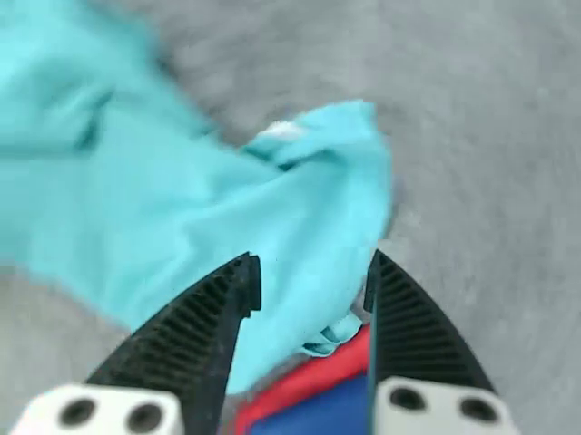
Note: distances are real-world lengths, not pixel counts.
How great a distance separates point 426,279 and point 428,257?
1.5cm

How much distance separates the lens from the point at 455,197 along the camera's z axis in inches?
9.97

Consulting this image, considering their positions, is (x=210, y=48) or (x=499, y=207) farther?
(x=499, y=207)

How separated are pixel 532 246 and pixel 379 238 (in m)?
0.103

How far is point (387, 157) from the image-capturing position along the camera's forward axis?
22.3cm

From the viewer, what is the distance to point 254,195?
0.232 metres

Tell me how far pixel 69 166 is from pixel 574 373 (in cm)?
35.9

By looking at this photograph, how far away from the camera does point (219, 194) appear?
234 millimetres

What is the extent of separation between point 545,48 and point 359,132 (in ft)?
0.417

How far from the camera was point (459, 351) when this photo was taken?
0.290 ft

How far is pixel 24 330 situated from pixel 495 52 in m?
0.322

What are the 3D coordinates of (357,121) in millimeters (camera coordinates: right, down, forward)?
(37, -47, 217)

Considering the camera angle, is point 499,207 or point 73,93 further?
point 499,207

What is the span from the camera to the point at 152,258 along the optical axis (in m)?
0.242

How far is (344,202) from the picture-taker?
0.240 metres

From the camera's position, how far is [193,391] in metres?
0.081

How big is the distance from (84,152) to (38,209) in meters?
0.043

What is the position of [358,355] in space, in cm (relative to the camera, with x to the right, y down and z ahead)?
(4.5, 9.0, 25.8)

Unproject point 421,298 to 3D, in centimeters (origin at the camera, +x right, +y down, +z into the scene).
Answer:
(3.5, 2.2, 10.5)

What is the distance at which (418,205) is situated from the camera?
0.252 meters
